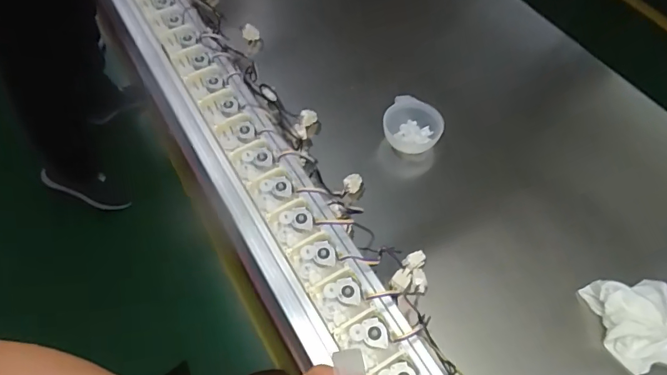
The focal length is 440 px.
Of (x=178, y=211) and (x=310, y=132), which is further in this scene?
(x=178, y=211)

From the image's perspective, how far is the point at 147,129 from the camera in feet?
5.28

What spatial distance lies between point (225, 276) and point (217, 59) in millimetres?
1017

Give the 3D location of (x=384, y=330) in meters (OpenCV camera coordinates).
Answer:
(0.051, 0.144, 0.443)

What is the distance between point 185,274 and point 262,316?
0.31 metres

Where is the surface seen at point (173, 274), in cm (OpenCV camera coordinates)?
(-54.4, 29.5, 153.6)

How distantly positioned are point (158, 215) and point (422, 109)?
44.27 inches

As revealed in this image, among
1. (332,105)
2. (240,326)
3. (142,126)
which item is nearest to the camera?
(240,326)

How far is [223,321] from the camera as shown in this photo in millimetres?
1464

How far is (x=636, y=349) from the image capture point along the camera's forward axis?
22.13 inches

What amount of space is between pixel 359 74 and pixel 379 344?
1.43m

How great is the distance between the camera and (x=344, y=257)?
479mm

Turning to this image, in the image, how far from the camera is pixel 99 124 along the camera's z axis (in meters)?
1.62

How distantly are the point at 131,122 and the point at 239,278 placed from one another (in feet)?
2.22

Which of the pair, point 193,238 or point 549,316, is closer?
point 549,316

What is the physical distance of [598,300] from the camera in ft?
1.96

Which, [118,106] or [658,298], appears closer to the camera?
[658,298]

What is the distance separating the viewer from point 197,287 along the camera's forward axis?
152.0cm

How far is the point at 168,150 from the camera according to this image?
1.62 m

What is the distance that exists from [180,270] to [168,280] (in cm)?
5.1

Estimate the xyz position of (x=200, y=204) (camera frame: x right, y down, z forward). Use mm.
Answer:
(-462, 58, 1573)

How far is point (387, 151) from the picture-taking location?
77.8 centimetres

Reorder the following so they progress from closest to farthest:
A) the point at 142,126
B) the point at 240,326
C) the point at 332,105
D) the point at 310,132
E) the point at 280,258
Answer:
the point at 280,258 < the point at 310,132 < the point at 240,326 < the point at 142,126 < the point at 332,105
